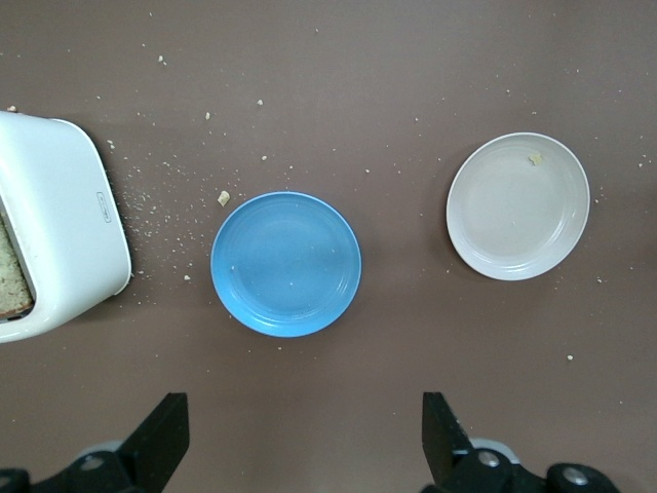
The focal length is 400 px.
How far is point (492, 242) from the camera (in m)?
0.547
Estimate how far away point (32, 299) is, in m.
0.383
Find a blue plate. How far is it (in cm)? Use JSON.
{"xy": [285, 254], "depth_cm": 54.2}
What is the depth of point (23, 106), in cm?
49.1
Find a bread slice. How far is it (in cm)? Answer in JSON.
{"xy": [16, 300], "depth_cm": 36.7}
